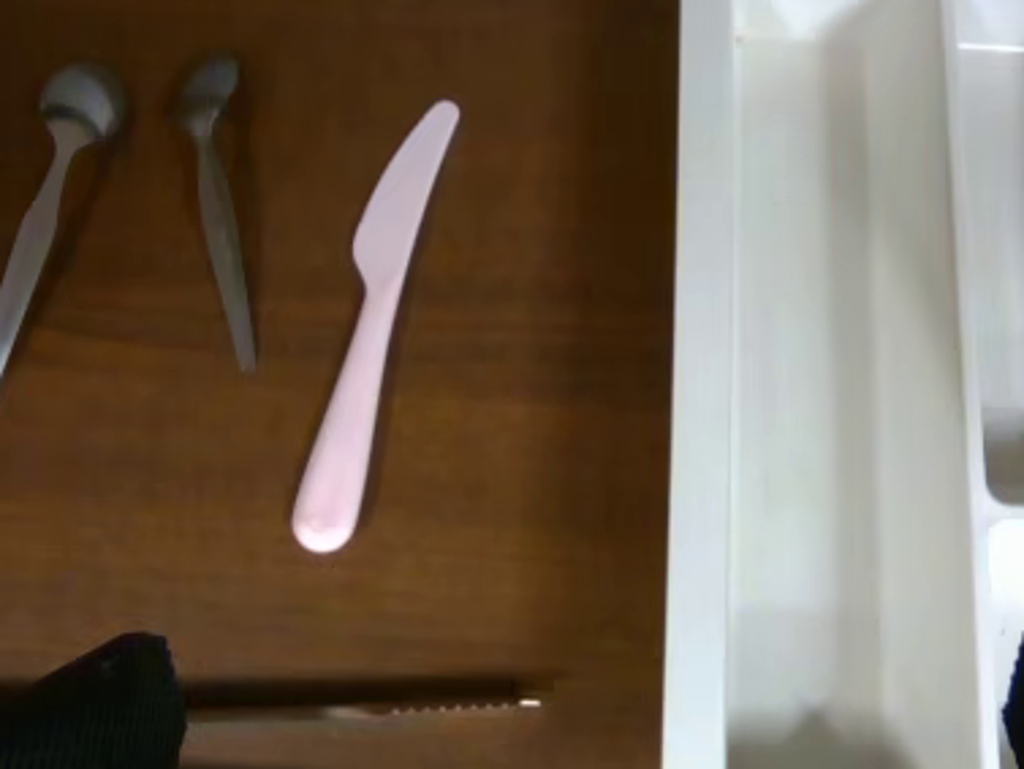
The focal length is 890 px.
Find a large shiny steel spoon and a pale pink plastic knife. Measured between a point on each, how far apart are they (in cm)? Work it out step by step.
Large shiny steel spoon: pixel (82, 93), depth ~ 33.1 cm
Pale pink plastic knife: pixel (330, 498), depth ~ 30.2 cm
Offset in the image plane ~ 18.1 cm
Depth offset = 33.1 - 30.2 = 2.9 cm
Distance = sqrt(offset in the image plane**2 + depth offset**2) = sqrt(18.1**2 + 2.9**2) = 18.3 cm
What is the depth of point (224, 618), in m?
0.295
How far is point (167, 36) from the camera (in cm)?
34.7
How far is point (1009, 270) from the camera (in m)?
0.331
